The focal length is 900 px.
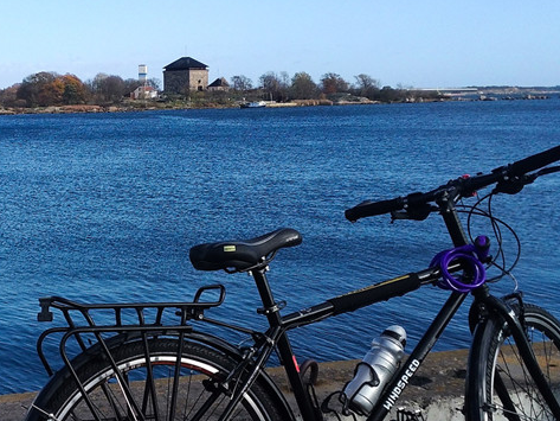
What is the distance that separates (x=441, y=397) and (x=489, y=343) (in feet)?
1.75

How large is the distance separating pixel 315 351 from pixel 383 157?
162ft

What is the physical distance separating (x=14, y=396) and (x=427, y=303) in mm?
13619

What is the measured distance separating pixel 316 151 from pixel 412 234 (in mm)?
41590

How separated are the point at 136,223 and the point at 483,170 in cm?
2786

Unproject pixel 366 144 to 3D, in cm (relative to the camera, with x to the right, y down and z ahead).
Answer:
(728, -561, 7794)

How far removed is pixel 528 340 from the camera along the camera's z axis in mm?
3850

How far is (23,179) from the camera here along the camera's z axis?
4971 centimetres

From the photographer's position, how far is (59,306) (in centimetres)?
281

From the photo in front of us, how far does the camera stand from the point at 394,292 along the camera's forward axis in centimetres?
352

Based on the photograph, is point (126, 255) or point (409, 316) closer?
point (409, 316)

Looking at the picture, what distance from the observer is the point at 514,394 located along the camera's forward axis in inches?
161

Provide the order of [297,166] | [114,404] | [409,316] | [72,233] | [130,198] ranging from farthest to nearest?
1. [297,166]
2. [130,198]
3. [72,233]
4. [409,316]
5. [114,404]

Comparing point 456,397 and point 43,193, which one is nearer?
point 456,397

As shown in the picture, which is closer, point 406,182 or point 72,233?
point 72,233

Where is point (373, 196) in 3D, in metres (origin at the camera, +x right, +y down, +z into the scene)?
(3.83, -0.57, 37.67)

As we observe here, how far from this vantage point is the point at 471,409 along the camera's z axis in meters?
3.52

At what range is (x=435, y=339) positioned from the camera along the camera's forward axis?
3.63 meters

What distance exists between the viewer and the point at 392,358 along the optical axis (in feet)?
11.5

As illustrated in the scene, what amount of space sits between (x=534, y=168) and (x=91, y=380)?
2.03 metres

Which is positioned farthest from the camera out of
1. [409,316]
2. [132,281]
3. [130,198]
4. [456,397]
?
[130,198]

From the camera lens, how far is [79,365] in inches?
116

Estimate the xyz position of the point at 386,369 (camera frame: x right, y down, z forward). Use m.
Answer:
(0.41, 0.61, 3.48)
